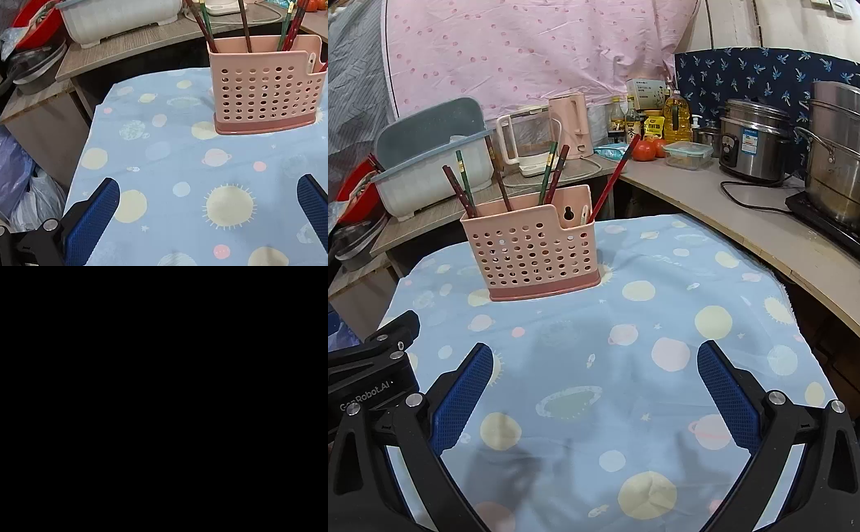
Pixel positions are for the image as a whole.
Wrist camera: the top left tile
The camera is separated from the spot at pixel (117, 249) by 255 mm.
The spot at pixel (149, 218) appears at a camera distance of 279 mm.
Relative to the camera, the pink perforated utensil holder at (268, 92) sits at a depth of 283 mm.
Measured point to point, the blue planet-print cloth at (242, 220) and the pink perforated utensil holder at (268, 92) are 183 mm apart.
